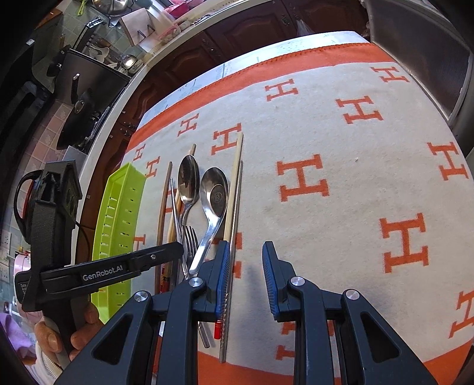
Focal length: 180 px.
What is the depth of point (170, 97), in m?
0.433
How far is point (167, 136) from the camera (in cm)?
32.8
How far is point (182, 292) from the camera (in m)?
0.070
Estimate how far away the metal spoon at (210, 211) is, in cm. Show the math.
Actual size ≈ 9.9 cm
Opposite edges: (205, 255), (217, 167)
Apparent size = √((217 - 205)² + (255 - 167)²) = 89 px
Depth = focal length × actual size / apparent size = 180 × 9.9 / 89 = 20.0 cm
